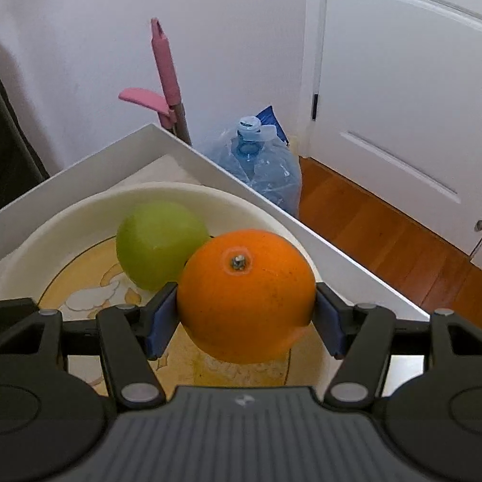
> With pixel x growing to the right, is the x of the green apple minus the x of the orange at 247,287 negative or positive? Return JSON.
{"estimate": "negative"}
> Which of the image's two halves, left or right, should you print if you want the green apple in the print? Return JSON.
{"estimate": "left"}
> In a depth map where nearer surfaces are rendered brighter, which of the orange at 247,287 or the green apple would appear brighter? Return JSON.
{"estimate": "the orange"}
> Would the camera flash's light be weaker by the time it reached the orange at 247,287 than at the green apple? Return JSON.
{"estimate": "no"}
